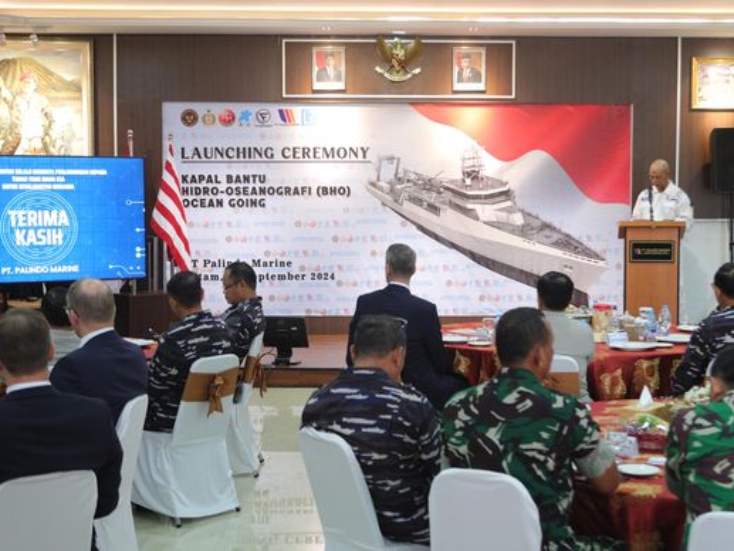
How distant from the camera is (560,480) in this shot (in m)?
3.03

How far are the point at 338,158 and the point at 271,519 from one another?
6.16m

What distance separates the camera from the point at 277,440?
291 inches

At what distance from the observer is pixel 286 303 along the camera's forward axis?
37.3 feet

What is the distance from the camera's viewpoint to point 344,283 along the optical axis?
37.4ft

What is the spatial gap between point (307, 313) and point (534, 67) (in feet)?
11.6

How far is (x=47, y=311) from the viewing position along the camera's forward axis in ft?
17.3

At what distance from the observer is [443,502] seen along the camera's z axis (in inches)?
116

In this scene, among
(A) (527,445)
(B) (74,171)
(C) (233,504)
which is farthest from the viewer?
(B) (74,171)

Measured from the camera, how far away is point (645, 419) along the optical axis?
381cm

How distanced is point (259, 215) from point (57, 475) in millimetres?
8466

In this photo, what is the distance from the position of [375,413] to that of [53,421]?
0.95m

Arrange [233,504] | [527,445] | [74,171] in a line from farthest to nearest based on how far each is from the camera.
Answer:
1. [74,171]
2. [233,504]
3. [527,445]

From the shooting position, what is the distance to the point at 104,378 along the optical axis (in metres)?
4.26

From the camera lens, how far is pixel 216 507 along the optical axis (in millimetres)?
5680

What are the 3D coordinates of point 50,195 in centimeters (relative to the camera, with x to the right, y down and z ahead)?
(-291, -74, 999)

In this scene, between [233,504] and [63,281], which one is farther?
[63,281]

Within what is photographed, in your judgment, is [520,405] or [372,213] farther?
[372,213]

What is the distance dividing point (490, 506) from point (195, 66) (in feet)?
30.0

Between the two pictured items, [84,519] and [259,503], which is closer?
[84,519]

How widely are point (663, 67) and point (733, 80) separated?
2.44 ft

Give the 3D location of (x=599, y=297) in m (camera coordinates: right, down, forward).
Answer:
(2.47, 0.23, 11.29)

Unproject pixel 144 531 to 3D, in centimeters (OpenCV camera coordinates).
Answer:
(-112, 129, 545)
